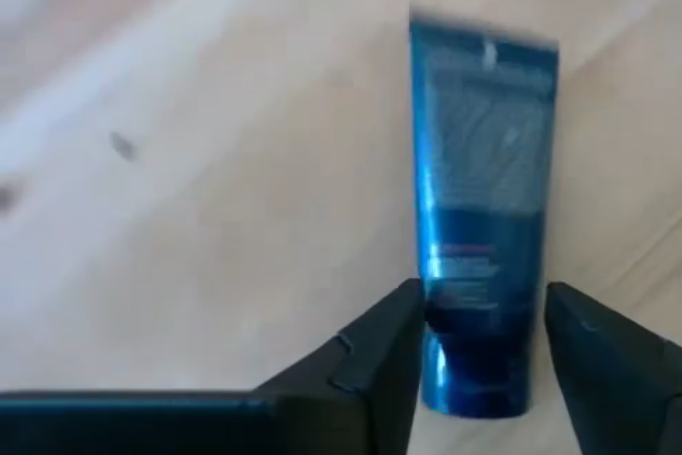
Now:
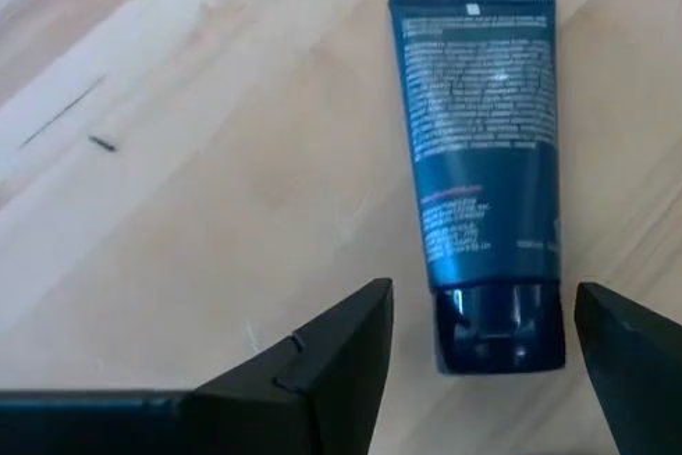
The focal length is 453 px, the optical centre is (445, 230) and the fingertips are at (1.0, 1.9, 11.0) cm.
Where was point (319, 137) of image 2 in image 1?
[328, 155]
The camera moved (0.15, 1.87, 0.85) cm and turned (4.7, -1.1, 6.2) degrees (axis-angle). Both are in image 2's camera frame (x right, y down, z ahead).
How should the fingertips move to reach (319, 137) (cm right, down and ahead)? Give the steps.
In image 1: (328, 155)
Lens distortion: small
With the camera's turn undone = (328, 155) rotated by (-4.7, 1.1, -6.2) degrees = (333, 205)
Parallax in y = 205 − 137 = 68 px
Pixels from centre = 205 − 230 = -25 px
Depth = (focal length × move down − pixels from centre × move ahead) ÷ parallax = (453 × 1.87 − (-25) × 0.85) ÷ 68 = (847.11 − (-21.25)) ÷ 68 = 868.36 ÷ 68 = 12.8 cm
Right of the camera = (x − centre x) × depth ÷ focal length = (319 − 445) × 12.8 ÷ 453 = -3.6 cm
Down from the camera = (y − centre y) × depth ÷ focal length = (137 − 230) × 12.8 ÷ 453 = -2.6 cm
From the fingertips = (right, down, depth) − fingertips = (-3.6, -2.6, 12.8) − (1.0, 1.9, 11.0) = (-4.6, -4.5, 1.8) cm
Between the fingers? no
